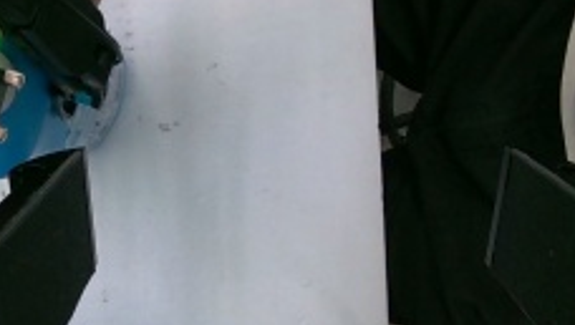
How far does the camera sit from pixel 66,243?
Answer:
9.0 cm.
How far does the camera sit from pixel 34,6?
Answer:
17.5 cm.
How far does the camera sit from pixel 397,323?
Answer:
49.8 cm.
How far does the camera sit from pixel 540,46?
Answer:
42.4 cm.
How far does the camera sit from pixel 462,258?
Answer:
46.2 cm.
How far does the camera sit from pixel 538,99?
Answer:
43.0 cm.
